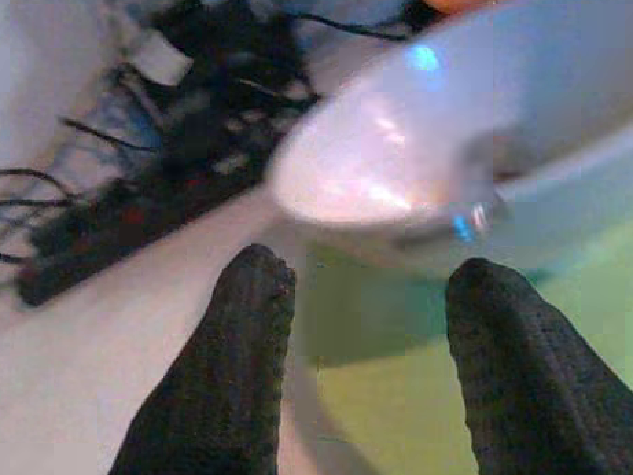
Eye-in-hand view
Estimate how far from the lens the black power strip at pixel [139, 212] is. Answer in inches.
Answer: around 17.2 inches
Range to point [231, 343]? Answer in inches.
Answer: around 2.8 inches
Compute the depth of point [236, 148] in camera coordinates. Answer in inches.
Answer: around 16.8 inches
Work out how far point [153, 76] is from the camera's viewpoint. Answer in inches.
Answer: around 21.5 inches
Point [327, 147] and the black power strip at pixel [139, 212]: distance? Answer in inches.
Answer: around 10.0 inches
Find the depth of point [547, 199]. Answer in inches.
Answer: around 4.7 inches
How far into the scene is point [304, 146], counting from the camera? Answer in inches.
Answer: around 8.9 inches
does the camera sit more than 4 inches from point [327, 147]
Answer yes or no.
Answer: yes
